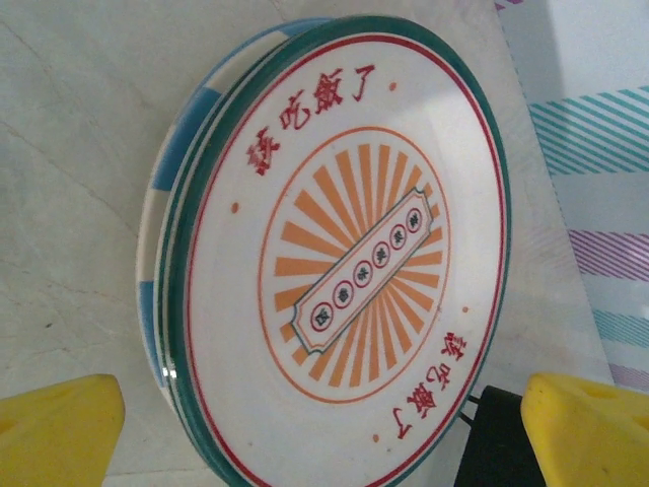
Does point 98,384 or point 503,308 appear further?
point 503,308

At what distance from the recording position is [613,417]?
0.223 ft

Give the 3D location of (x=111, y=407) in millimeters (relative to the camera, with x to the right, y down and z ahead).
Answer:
(-47, 36, 88)

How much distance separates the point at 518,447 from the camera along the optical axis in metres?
0.24

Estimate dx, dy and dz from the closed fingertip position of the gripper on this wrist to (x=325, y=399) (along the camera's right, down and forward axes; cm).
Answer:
(0.2, 3.1, 7.8)

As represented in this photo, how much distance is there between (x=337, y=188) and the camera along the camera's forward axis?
0.527 ft

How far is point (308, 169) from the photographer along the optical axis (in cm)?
14.9

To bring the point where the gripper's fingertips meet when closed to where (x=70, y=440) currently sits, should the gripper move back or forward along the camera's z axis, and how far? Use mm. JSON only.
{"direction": "back", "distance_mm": 18}

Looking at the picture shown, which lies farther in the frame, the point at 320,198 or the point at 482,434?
the point at 482,434

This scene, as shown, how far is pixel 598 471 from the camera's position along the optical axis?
70 millimetres

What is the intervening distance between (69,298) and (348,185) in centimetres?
10.7

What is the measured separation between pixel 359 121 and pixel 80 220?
0.353 ft

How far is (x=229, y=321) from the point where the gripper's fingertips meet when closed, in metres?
0.05

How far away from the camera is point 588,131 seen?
33.2 centimetres

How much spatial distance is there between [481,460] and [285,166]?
227 mm

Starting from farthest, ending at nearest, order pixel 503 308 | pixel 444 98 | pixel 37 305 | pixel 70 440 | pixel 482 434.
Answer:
pixel 503 308 > pixel 482 434 > pixel 444 98 > pixel 37 305 > pixel 70 440

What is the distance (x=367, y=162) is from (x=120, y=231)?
10.0cm

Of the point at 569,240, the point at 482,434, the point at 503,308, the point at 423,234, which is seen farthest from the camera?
the point at 569,240

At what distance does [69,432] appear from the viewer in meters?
0.07

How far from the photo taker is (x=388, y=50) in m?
0.15

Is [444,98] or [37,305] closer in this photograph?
[37,305]

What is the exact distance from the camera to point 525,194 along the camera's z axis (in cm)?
33.2

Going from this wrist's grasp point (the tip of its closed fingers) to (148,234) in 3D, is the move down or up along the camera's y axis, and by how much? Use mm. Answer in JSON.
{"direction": "up", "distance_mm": 38}

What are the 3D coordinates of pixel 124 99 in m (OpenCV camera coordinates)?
(-0.062, -0.046, 0.126)

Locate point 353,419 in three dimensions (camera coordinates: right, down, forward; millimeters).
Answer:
(16, 80, 182)

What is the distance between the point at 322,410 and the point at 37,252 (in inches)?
4.80

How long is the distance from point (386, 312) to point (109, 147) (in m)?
0.14
